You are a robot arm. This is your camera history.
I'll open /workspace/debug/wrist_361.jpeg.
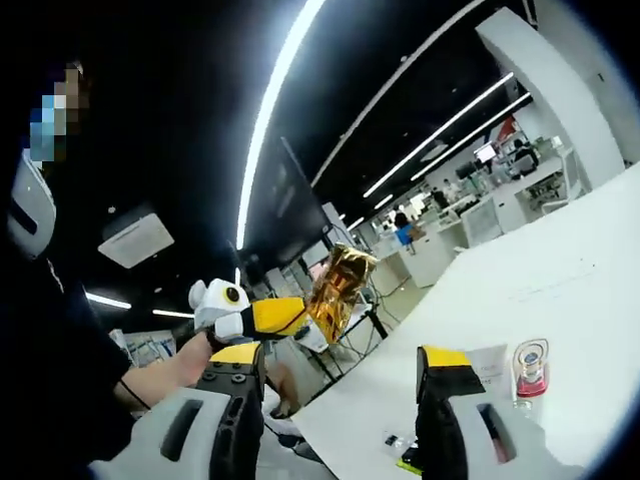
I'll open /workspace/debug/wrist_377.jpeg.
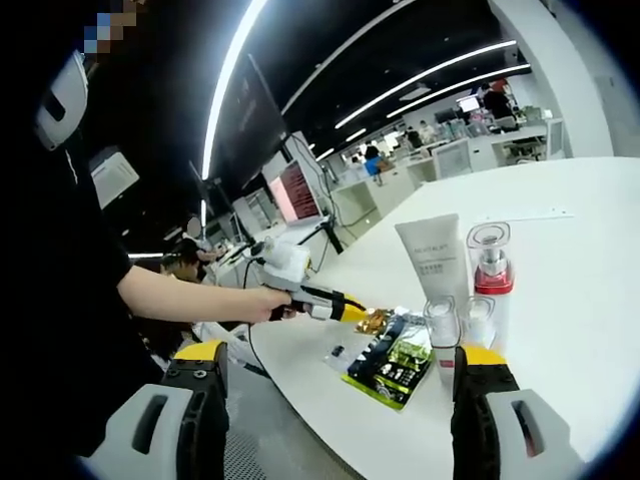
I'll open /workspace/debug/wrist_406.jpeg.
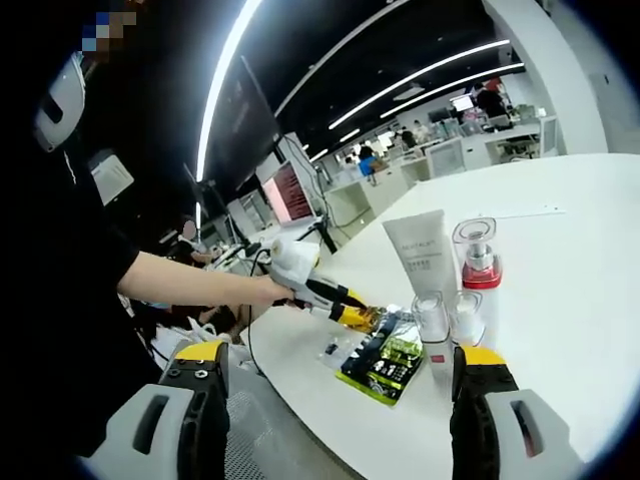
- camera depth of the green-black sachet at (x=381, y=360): 0.8 ft.
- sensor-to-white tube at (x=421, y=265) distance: 0.6 ft.
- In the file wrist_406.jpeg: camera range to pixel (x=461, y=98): 10.5 ft.
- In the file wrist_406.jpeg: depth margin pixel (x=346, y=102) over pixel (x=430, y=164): 8.9 ft.
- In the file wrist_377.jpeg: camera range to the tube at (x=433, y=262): 0.6 ft.
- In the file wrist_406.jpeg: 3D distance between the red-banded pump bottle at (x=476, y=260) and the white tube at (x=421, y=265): 0.2 ft.
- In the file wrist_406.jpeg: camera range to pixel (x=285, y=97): 10.6 ft.
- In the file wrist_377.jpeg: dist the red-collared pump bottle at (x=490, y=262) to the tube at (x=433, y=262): 0.2 ft.
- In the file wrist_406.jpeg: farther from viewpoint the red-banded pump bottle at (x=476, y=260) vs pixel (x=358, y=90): Pixel (x=358, y=90).
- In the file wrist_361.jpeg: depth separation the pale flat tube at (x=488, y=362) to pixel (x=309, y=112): 7.6 ft.
